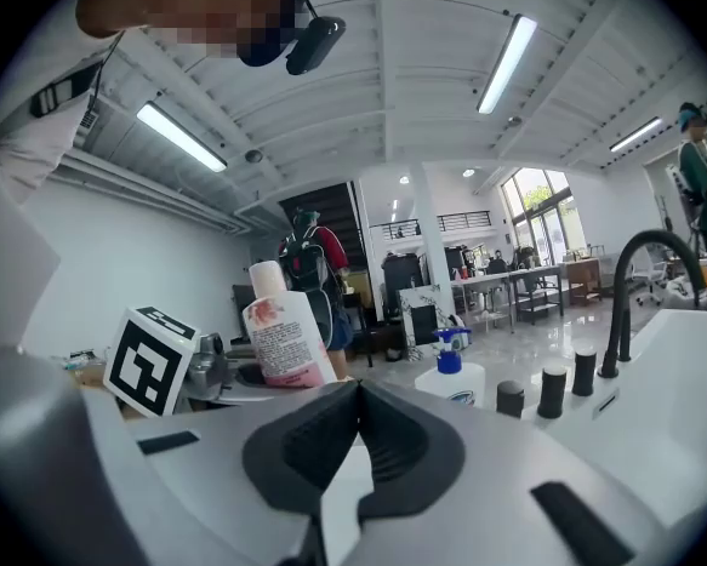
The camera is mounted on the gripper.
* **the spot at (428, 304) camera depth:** 2.0 metres
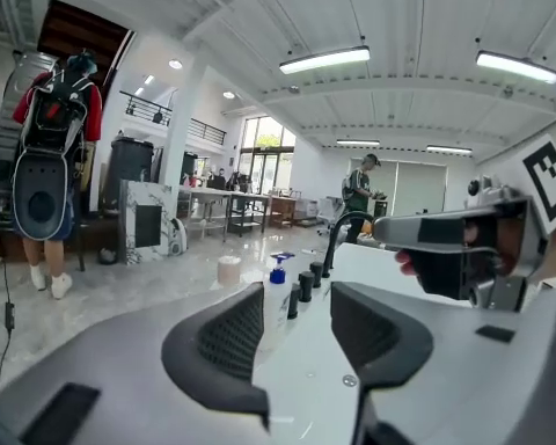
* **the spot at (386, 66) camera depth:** 1.7 metres
